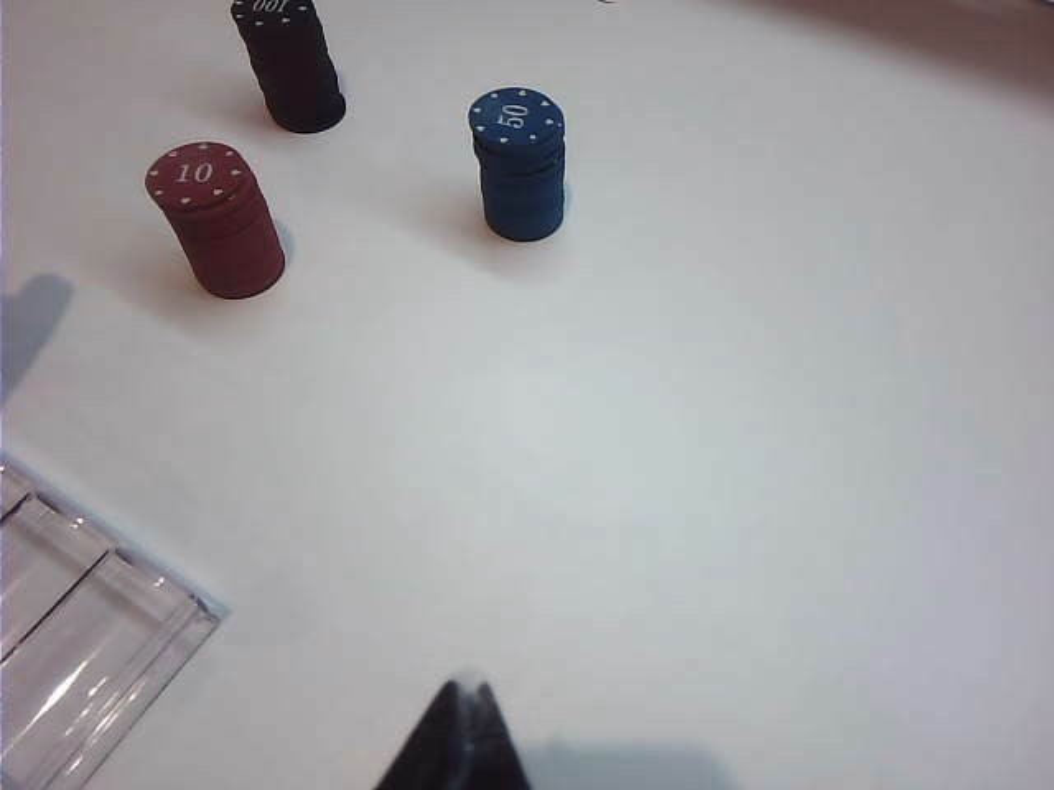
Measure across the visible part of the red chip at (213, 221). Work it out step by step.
Real size ~ 3.8 cm
Opposite edges: (179, 241), (262, 195)
Apparent size = sqrt((262 - 179)**2 + (241 - 195)**2) = 95 px
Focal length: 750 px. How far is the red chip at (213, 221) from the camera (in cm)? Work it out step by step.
Distance from the camera = focal length * real size / apparent size = 750 * 3.8 / 95 = 30.0 cm
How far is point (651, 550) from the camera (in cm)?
27.3
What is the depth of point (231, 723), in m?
0.239
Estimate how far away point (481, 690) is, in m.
0.246
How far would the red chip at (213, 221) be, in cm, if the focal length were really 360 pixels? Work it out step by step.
Distance from the camera = focal length * real size / apparent size = 360 * 3.8 / 95 = 14.4 cm
